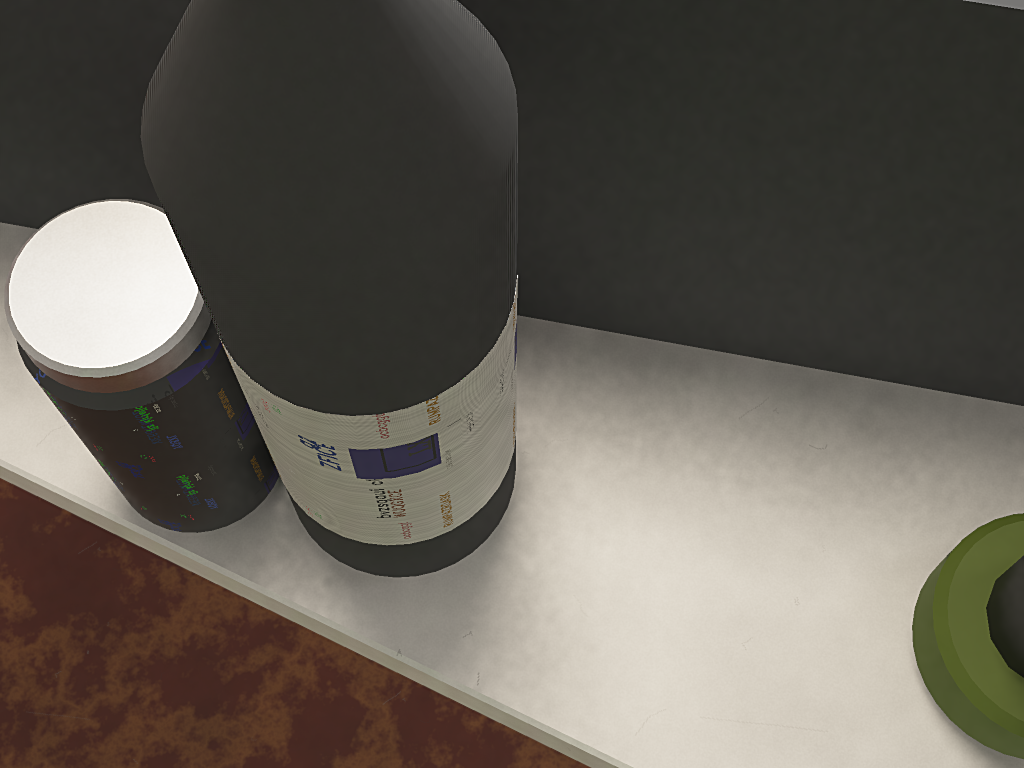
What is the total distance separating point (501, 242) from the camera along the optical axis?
1.115 ft

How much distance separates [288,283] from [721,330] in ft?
0.871

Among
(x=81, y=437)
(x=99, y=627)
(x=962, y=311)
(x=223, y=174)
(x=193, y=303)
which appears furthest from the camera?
(x=99, y=627)

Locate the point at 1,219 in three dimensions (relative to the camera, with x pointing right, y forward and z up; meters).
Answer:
(-0.214, 0.576, 0.069)

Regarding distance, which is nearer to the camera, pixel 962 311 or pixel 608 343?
pixel 962 311

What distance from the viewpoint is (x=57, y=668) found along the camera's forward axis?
49.99 inches

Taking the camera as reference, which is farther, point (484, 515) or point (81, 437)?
point (484, 515)

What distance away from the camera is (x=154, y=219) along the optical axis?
1.358 ft

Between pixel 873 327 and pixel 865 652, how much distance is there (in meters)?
0.120

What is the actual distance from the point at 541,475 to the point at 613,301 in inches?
2.87

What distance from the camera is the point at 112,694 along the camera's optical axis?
1260 mm

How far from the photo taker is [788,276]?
490 millimetres

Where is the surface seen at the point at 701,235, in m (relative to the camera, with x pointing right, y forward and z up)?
(0.066, 0.477, 0.052)

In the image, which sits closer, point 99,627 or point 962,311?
point 962,311

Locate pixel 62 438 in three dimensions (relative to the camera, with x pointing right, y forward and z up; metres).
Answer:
(-0.176, 0.538, -0.021)

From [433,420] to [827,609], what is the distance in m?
0.198

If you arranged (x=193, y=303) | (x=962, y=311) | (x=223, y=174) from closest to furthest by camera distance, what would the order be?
(x=223, y=174), (x=193, y=303), (x=962, y=311)

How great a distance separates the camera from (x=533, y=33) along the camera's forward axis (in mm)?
397

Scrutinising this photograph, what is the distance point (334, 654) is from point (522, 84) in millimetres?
937

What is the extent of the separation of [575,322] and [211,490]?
163 millimetres

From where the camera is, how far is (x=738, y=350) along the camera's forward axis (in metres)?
0.549

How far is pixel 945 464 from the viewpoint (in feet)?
1.750

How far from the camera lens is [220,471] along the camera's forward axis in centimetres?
47.5
